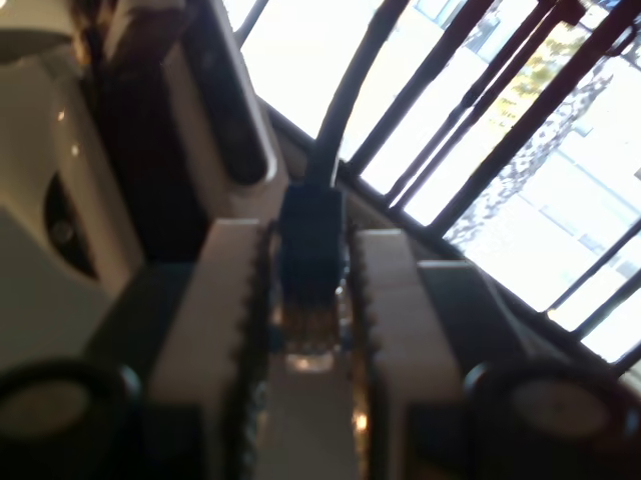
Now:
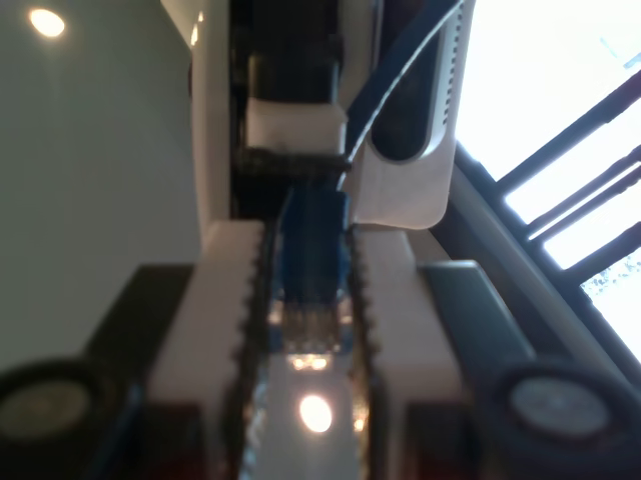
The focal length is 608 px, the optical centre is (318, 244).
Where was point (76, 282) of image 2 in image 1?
out of view
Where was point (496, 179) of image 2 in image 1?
[348, 159]
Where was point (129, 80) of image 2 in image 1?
out of view
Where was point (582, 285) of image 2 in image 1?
[446, 236]
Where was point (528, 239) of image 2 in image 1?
[389, 208]
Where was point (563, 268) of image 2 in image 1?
[425, 225]
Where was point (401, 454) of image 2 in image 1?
on the gripper
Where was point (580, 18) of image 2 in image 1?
out of view
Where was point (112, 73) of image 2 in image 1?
out of view
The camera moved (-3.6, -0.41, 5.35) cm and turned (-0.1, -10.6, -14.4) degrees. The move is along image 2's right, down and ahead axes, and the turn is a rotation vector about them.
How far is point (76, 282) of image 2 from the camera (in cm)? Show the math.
Match in image 1: out of view, so can't triangulate
Depth by eye ≈ 239.5 cm
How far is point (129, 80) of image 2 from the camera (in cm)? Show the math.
Match in image 1: out of view, so can't triangulate
Depth by eye ≈ 259.5 cm
